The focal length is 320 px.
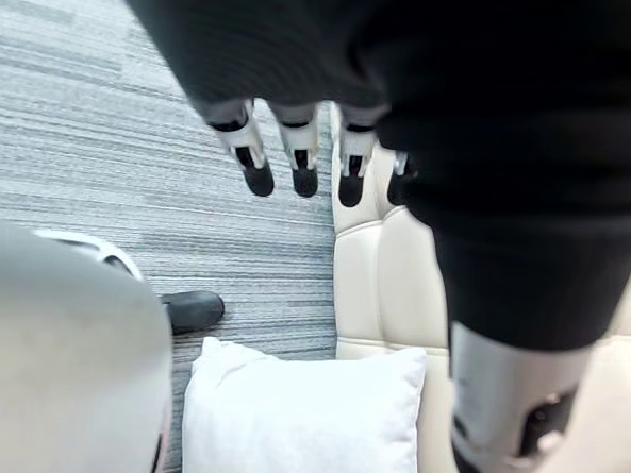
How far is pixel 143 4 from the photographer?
0.058 meters

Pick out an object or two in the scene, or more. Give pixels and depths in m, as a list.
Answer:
- white cushion [302, 436]: 0.317 m

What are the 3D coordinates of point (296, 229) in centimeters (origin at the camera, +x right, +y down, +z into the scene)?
(-3.8, -1.5, 65.0)

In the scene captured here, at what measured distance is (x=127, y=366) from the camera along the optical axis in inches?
5.68

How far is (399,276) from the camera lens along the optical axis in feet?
1.323

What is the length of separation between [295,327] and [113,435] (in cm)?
49.2

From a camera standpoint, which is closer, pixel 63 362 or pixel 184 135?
pixel 63 362

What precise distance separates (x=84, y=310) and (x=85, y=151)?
0.516 m

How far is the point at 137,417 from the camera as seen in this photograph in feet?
0.483

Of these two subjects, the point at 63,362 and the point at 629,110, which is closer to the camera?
the point at 629,110

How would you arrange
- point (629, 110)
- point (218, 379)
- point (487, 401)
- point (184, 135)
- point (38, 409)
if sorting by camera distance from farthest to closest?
point (184, 135) → point (218, 379) → point (38, 409) → point (487, 401) → point (629, 110)

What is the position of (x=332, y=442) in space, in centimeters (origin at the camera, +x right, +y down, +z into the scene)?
(1.6, 20.0, 30.1)

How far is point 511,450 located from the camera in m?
0.066

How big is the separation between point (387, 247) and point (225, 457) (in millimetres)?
321

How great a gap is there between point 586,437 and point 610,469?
0.058 m

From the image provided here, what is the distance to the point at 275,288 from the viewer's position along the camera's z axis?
2.011 feet

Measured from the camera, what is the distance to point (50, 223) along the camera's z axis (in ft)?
1.635

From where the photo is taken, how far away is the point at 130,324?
152 millimetres
